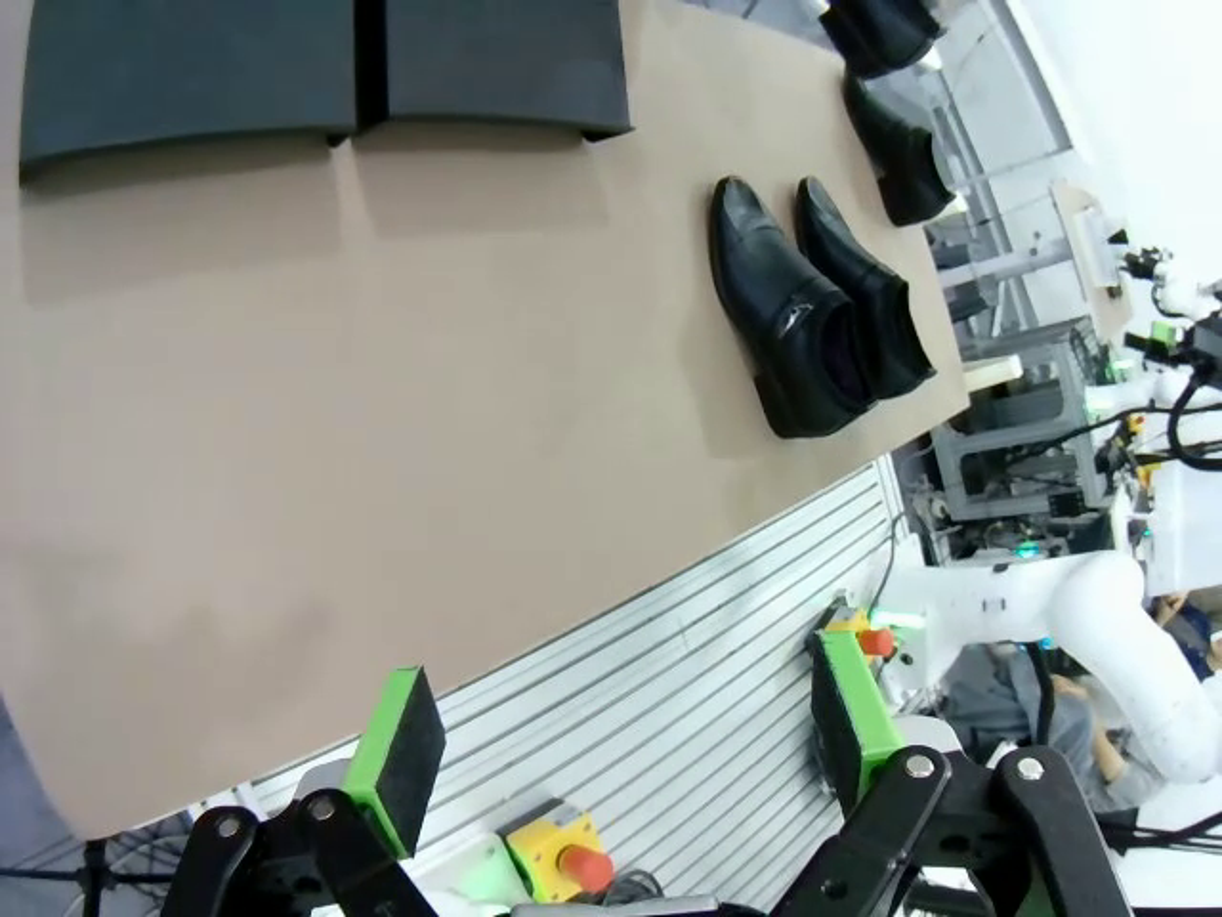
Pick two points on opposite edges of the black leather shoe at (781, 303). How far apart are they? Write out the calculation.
Actual size ≈ 10.4 cm
Edge pixels: (731, 324), (831, 284)
Size in pixels = √((831 − 731)² + (324 − 284)²) = 108 px
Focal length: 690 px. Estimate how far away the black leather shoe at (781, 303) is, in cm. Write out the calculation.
Distance = focal length × actual size ÷ size in pixels = 690 × 10.4 ÷ 108 = 66.4 cm
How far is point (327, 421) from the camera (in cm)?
41.2
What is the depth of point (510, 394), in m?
0.50
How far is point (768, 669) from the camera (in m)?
0.84
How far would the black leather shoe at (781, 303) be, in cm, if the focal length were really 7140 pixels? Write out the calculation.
Distance = focal length × actual size ÷ size in pixels = 7140 × 10.4 ÷ 108 = 687.6 cm
